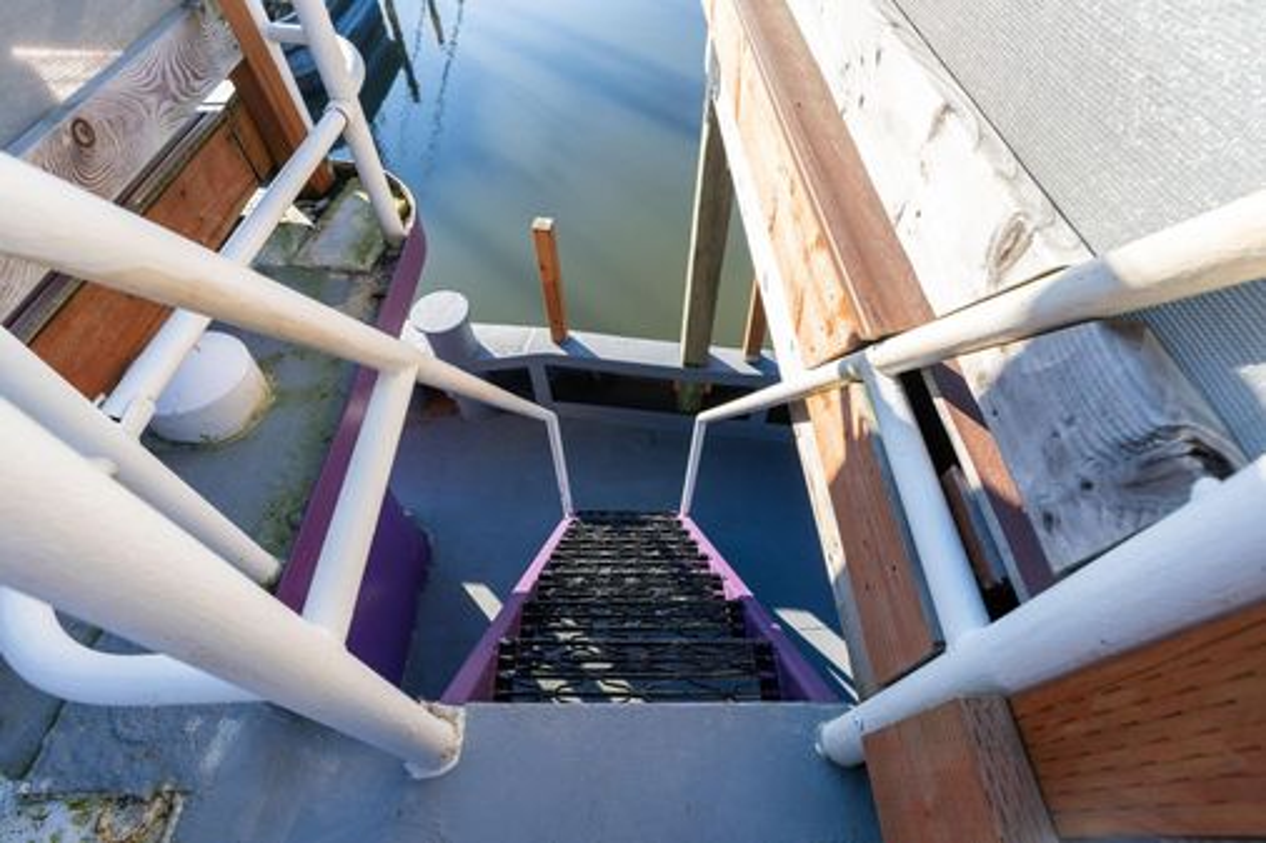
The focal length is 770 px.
Quick one: depth of the metal staircase @ <634, 626>? Estimated at 1.73 m.
